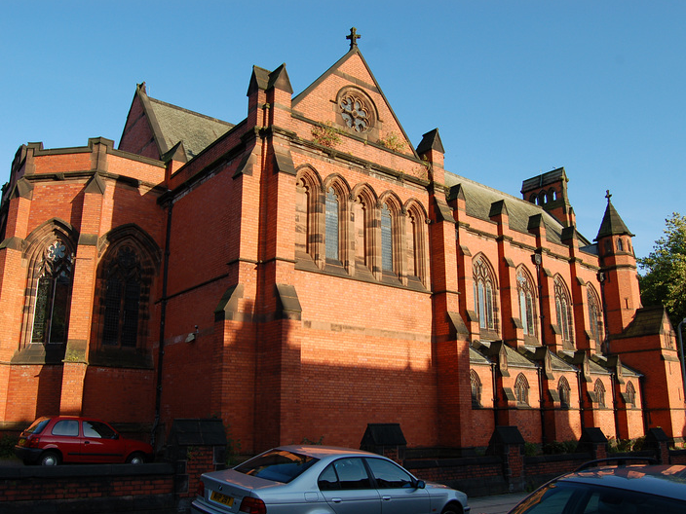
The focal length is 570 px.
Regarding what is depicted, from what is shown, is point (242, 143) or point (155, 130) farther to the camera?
point (155, 130)

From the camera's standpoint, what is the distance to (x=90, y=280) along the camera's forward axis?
60.9ft

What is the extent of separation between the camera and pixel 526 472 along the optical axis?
14778 millimetres

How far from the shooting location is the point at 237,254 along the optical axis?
15.9m

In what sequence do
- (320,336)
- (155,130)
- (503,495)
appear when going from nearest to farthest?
(503,495)
(320,336)
(155,130)

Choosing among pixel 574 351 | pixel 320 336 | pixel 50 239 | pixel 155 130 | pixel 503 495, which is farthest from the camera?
pixel 574 351

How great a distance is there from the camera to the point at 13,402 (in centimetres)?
1780

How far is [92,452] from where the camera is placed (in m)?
13.9

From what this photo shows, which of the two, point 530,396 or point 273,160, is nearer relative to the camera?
point 273,160

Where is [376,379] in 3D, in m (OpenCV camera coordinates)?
(1.03, 3.76, 17.52)

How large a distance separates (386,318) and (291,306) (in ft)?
14.0

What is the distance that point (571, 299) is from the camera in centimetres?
3438

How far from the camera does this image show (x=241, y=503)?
6.40m

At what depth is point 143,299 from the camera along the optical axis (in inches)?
800

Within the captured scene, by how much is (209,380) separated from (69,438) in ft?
12.7

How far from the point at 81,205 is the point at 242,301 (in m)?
8.54

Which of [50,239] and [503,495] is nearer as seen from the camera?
[503,495]

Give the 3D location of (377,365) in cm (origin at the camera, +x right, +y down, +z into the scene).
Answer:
(107, 336, 1764)

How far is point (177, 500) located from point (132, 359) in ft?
35.1

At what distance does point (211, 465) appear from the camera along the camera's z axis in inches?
403

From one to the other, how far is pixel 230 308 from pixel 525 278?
70.7ft

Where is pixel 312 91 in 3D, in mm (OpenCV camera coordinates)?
(-994, -5372, 18394)

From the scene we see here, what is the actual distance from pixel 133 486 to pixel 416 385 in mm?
10987
